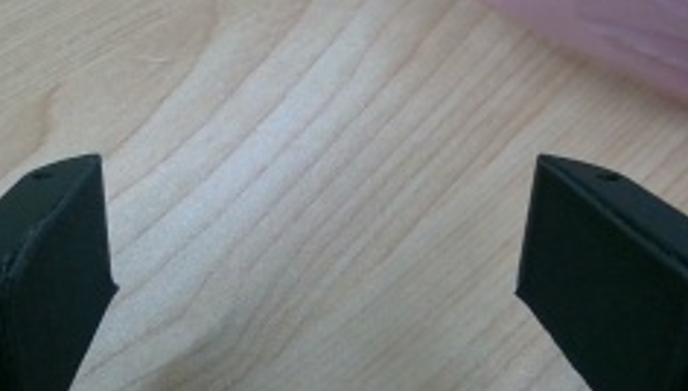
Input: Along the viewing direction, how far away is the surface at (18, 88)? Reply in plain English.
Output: The scene depth at the surface at (18, 88) is 14.6 centimetres.
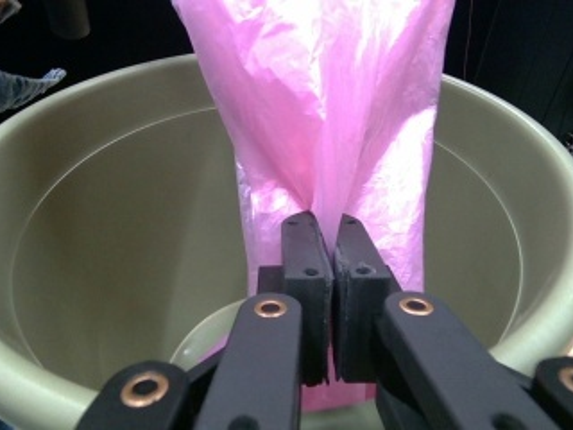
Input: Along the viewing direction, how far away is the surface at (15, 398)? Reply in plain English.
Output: The scene depth at the surface at (15, 398) is 7.7 centimetres.
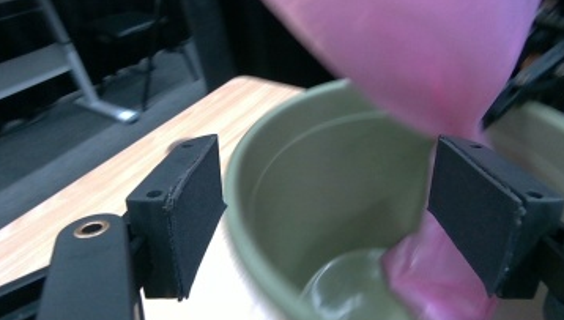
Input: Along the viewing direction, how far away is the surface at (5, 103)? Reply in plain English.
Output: The scene depth at the surface at (5, 103) is 189.9 centimetres.
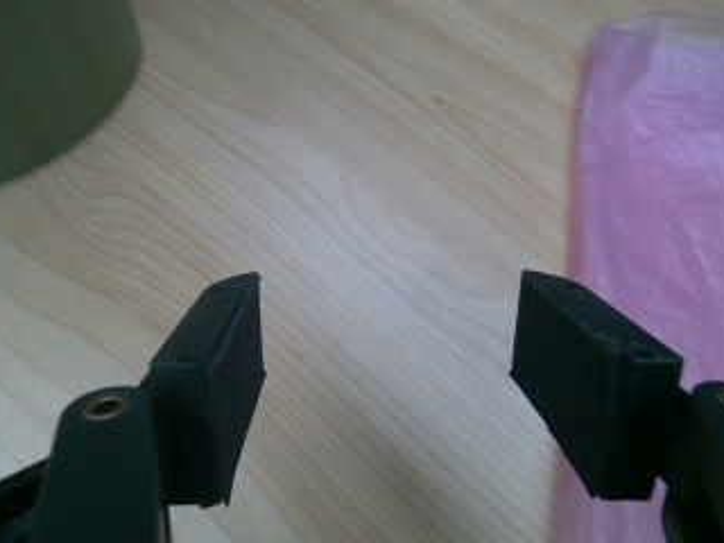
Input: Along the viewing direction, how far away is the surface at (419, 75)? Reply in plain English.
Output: The scene depth at the surface at (419, 75) is 23.3 centimetres.
